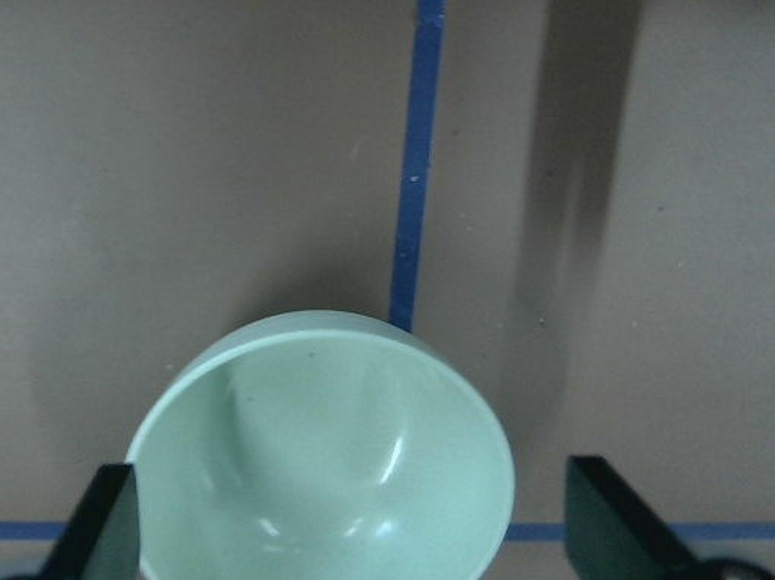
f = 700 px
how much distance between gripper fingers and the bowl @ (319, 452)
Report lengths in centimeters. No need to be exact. Approx. 14 centimeters.
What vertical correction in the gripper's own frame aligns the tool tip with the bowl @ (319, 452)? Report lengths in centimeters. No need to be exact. 5 centimeters down.
